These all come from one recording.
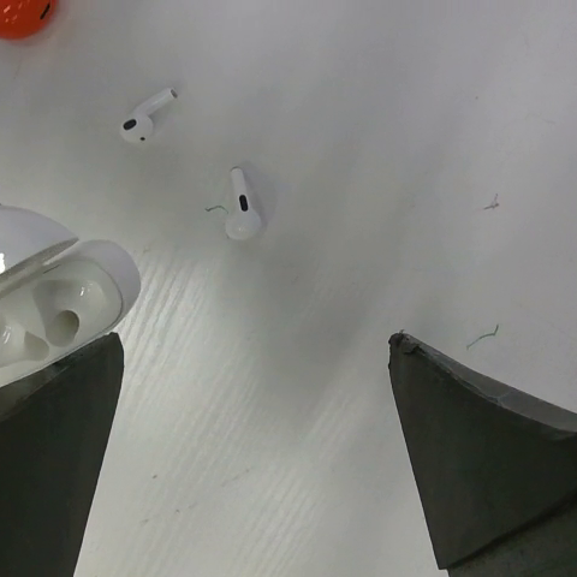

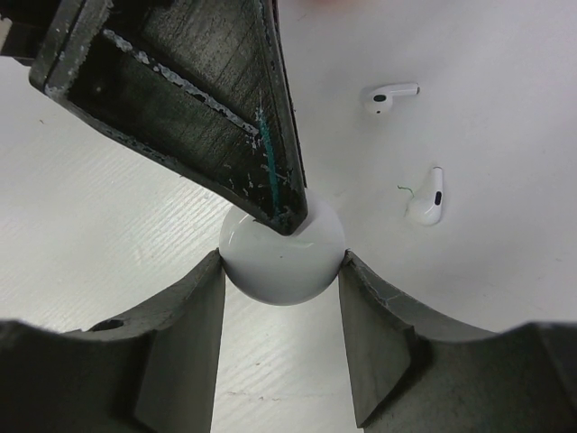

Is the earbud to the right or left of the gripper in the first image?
Left
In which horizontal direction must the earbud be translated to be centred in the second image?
Left
